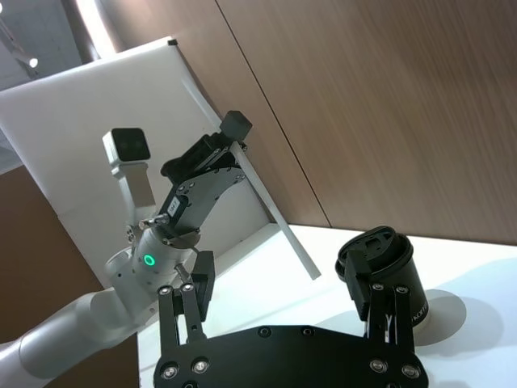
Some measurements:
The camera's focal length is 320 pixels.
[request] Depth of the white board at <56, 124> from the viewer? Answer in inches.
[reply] 32.6
